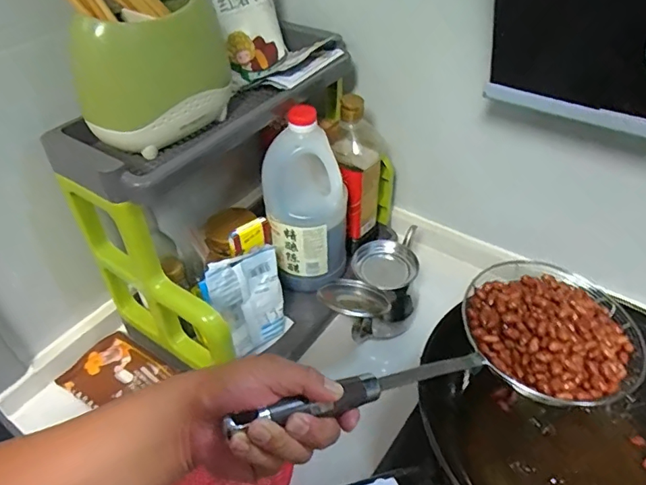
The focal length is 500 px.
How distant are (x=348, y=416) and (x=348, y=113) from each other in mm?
434

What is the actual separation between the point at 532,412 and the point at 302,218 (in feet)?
1.198

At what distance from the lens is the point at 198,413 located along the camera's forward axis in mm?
343

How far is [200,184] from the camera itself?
80.6 cm

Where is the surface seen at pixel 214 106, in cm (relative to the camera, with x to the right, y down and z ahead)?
(-12.3, -15.4, 56.3)

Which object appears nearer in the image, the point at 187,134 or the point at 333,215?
the point at 187,134

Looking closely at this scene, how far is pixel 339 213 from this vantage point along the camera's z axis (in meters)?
0.705

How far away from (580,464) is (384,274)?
32.6 cm

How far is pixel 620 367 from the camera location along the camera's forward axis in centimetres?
47.0

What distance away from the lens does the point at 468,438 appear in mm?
542

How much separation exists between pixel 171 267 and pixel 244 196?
29.0cm

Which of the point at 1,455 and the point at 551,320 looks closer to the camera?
the point at 1,455

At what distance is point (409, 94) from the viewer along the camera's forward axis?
2.685ft

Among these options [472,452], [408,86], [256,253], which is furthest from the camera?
[408,86]

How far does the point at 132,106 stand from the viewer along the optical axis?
640mm

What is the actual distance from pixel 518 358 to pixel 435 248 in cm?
42.4

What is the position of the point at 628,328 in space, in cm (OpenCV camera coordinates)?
(30.7, 8.7, 50.3)

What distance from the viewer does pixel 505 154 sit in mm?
858

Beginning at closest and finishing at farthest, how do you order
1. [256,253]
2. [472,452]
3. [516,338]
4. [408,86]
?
[516,338], [472,452], [256,253], [408,86]

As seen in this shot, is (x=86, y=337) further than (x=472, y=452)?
Yes

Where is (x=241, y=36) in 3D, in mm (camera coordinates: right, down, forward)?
(-104, -266, 640)

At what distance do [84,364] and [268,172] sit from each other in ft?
1.180

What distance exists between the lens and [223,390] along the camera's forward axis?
13.71 inches
